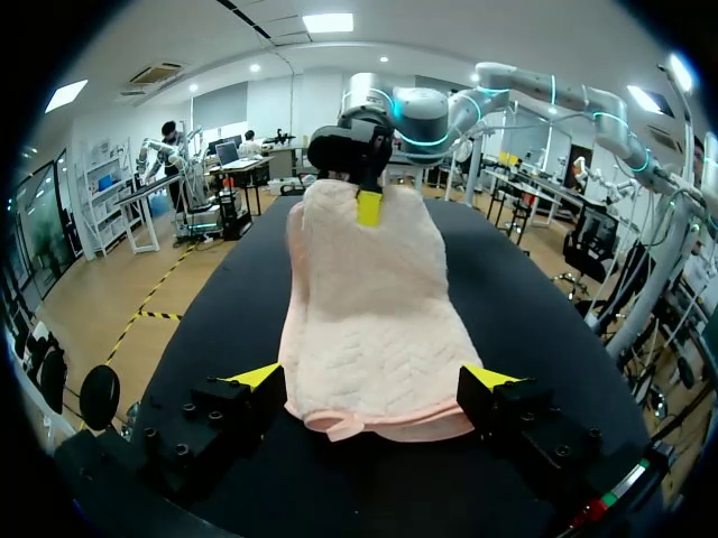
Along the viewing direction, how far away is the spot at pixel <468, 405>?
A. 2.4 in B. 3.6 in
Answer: B
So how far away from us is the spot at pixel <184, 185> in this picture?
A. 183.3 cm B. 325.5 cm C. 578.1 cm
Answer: A
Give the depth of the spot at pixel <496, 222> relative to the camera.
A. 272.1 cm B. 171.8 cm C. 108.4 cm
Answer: A
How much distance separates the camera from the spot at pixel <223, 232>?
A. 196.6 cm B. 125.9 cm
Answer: A
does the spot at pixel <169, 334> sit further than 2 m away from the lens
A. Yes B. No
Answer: B
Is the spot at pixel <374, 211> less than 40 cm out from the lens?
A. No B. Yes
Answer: B
